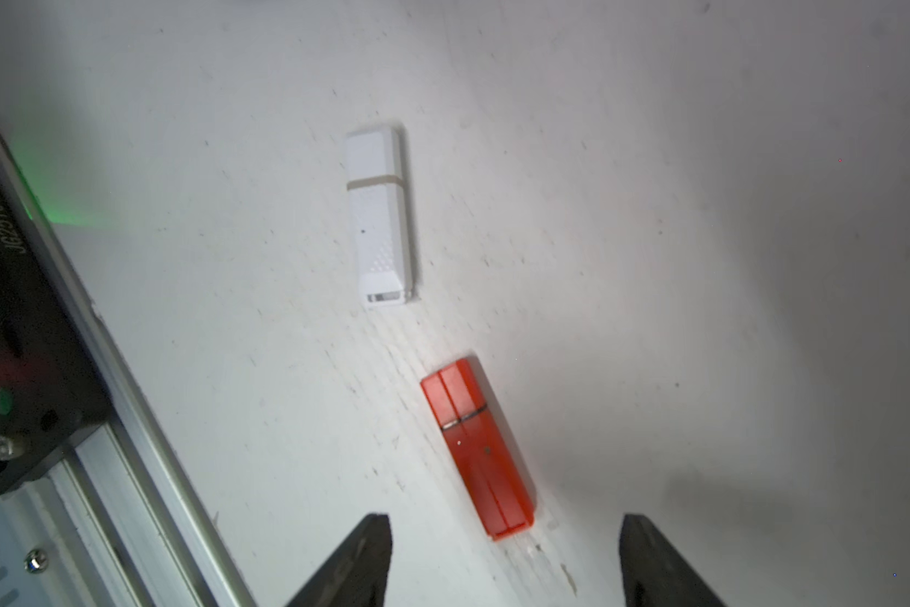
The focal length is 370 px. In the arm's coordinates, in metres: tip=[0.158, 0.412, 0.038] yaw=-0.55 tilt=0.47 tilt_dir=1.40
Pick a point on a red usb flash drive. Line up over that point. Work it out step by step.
Red usb flash drive: at (478, 447)
Going straight down, the gripper lands at: (508, 495)
Gap right in the picture ≈ -0.010 m
Gap up in the picture ≈ 0.014 m
Picture right, in the arm's axes = (cos(yaw), sin(yaw)) = (cos(-0.55), sin(-0.55)) = (0.853, -0.523)
Picture up, in the arm's axes = (-sin(yaw), cos(yaw)) = (0.523, 0.853)
Move = gap right · picture right + gap up · picture up = -0.010 · (0.853, -0.523) + 0.014 · (0.523, 0.853) = (-0.001, 0.017) m
Target = tip + move = (0.158, 0.412) + (-0.001, 0.017) = (0.157, 0.429) m
Length of the move = √((-0.001)² + 0.017²) = 0.017 m
Lined up to begin with (within 0.02 m)? 0.017 < 0.02, so yes
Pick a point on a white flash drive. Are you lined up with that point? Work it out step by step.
White flash drive: at (380, 215)
Going straight down, the gripper lands at: (508, 495)
Gap right in the picture ≈ -0.041 m
Gap up in the picture ≈ 0.083 m
Picture right, in the arm's axes = (cos(yaw), sin(yaw)) = (cos(-0.55), sin(-0.55)) = (0.853, -0.523)
Picture up, in the arm's axes = (-sin(yaw), cos(yaw)) = (0.523, 0.853)
Move = gap right · picture right + gap up · picture up = -0.041 · (0.853, -0.523) + 0.083 · (0.523, 0.853) = (0.008, 0.092) m
Target = tip + move = (0.158, 0.412) + (0.008, 0.092) = (0.166, 0.504) m
Length of the move = √(0.008² + 0.092²) = 0.092 m
Lined up (within 0.02 m)? 0.092 ≥ 0.02, so no
